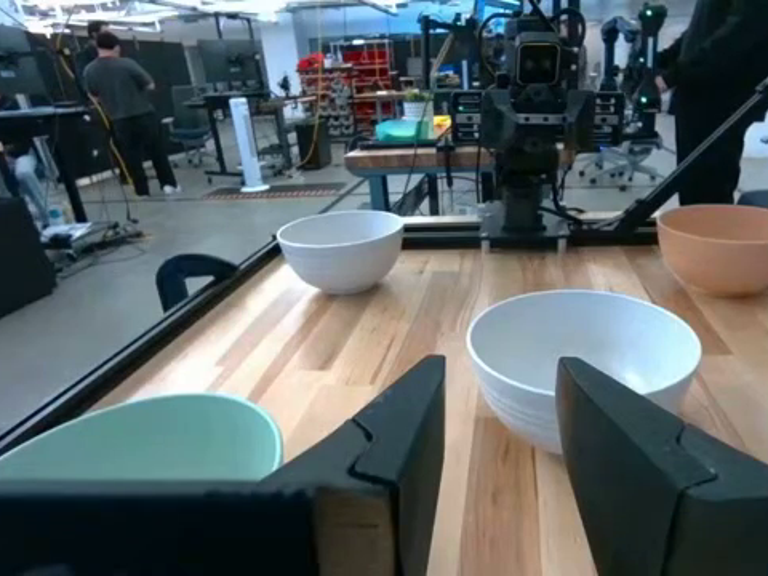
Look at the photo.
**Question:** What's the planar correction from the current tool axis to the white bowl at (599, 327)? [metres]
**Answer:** 0.100 m to the right / 0.115 m down

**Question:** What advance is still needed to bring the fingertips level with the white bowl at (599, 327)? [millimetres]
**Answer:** 291 mm

